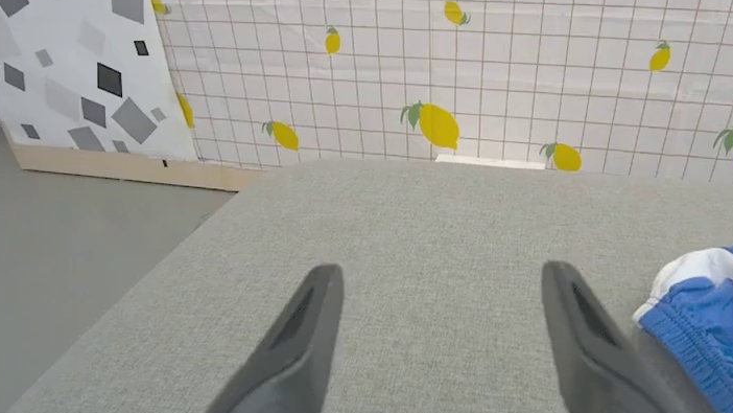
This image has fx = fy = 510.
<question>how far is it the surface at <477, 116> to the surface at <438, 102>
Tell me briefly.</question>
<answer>About 7.9 cm apart.</answer>
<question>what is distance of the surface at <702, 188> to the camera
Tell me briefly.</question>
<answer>Approximately 41.7 cm.</answer>
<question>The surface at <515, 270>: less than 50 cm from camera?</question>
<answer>Yes.</answer>
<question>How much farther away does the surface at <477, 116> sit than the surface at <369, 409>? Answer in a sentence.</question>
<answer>The surface at <477, 116> is 69.7 cm farther back.</answer>
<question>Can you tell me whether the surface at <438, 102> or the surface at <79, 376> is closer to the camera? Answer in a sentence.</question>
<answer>I'd say the surface at <79, 376>.</answer>
